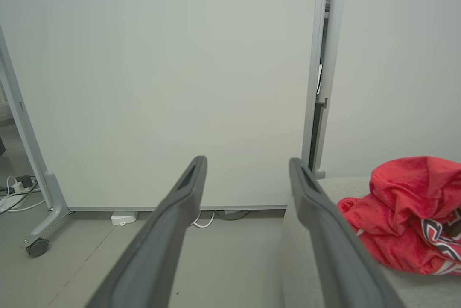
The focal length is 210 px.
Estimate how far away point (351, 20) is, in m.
0.610
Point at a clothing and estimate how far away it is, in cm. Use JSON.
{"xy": [436, 220], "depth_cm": 23.1}
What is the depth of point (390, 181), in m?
0.283
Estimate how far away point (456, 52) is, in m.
0.638
